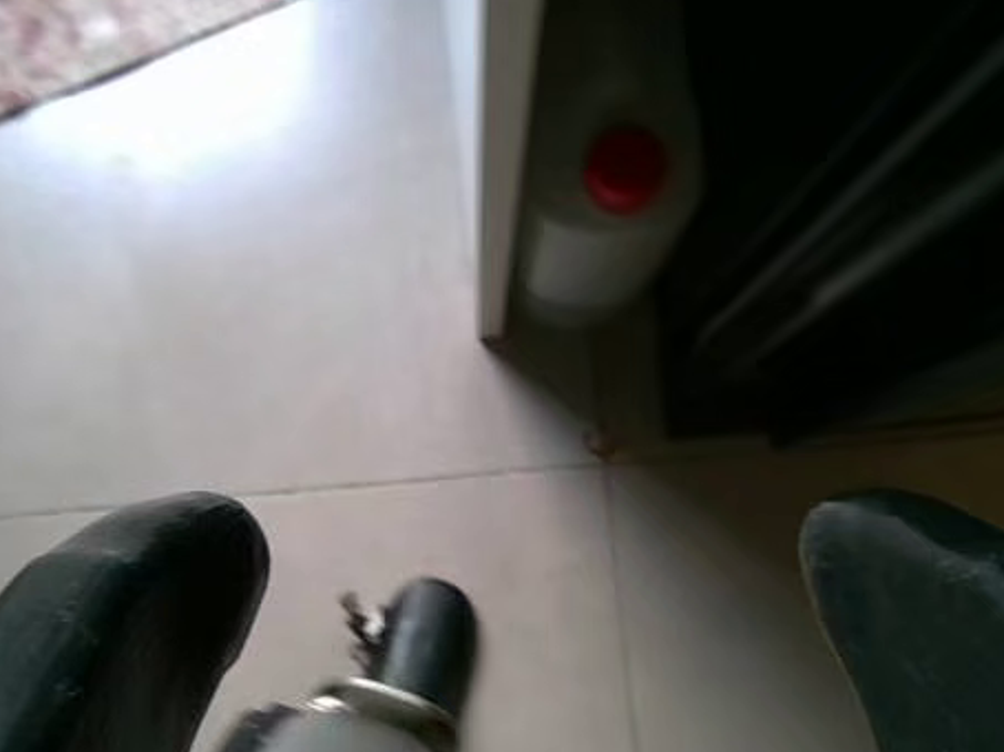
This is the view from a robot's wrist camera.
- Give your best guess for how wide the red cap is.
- 1.8 inches
